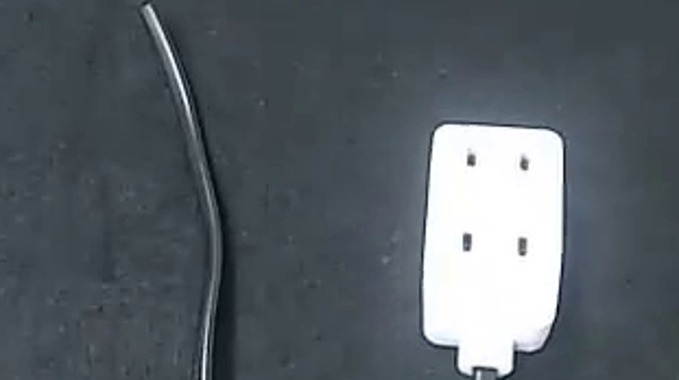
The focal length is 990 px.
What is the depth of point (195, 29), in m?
0.257
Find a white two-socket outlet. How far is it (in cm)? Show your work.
Pixel: (492, 230)
Edge pixels: (493, 127), (493, 367)
Span in the image = 367 - 127 = 240 px
True span ≈ 5.3 cm
Depth = focal length × true span / span in the image = 990 × 5.3 / 240 = 21.9 cm
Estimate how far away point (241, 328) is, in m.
0.221
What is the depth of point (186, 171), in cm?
23.8
